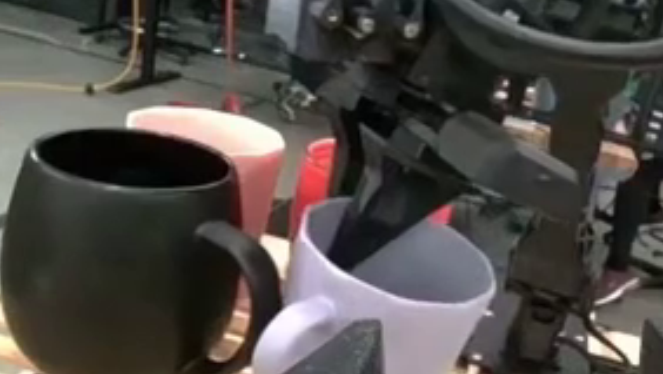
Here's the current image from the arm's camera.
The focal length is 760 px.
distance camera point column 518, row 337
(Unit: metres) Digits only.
0.79
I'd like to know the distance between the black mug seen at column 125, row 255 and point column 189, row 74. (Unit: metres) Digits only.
5.42
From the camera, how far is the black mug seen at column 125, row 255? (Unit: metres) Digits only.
0.33
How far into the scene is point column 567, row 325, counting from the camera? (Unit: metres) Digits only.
0.82
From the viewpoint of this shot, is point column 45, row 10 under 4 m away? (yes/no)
no
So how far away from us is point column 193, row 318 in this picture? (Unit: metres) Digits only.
0.35
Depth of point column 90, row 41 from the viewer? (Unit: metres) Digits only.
6.05
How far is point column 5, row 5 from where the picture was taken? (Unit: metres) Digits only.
5.92
